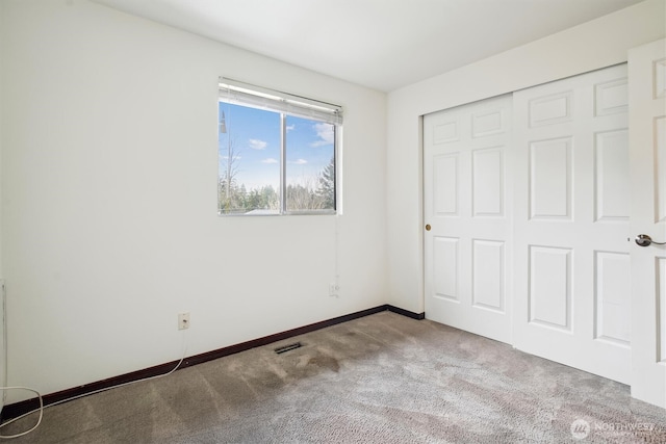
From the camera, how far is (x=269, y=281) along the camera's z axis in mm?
2803

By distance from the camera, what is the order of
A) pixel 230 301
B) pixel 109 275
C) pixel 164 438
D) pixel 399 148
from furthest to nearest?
pixel 399 148 > pixel 230 301 > pixel 109 275 > pixel 164 438

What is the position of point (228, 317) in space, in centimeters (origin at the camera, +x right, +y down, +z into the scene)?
(-84, 76, 258)

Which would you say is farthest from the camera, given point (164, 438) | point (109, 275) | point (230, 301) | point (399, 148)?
point (399, 148)

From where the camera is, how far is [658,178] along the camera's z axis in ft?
6.15

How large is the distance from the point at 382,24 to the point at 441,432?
2.54 meters

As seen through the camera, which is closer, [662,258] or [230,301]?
[662,258]

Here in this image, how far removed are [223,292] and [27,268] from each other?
1164mm

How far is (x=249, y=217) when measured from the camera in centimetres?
269

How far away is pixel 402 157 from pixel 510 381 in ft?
7.41

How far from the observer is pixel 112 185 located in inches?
82.7

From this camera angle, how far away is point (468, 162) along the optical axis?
3.00m

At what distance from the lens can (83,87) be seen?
2.00m

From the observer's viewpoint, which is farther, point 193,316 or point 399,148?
point 399,148

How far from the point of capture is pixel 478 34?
239 cm

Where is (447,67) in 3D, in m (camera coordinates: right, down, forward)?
(1.05, -1.41, 2.95)

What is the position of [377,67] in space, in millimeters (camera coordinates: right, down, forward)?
(403, -1412, 2945)

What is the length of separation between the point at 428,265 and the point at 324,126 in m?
1.78

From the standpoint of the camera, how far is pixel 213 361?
246cm

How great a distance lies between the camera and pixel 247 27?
229cm

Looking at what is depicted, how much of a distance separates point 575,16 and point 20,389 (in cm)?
414

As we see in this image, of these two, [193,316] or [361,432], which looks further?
[193,316]

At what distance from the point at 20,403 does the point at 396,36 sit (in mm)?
3356
